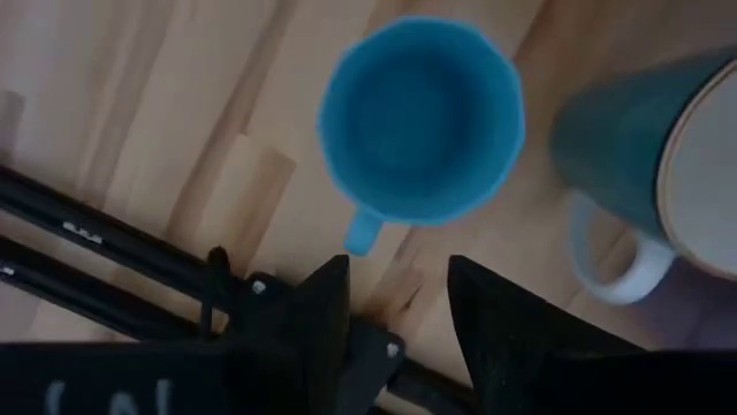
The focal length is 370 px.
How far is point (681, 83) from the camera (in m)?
0.142
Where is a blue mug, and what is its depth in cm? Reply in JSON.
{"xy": [420, 122], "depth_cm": 24.6}
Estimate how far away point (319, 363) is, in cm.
6.8
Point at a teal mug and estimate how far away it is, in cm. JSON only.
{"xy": [643, 130], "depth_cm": 15.3}
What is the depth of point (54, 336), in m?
0.289
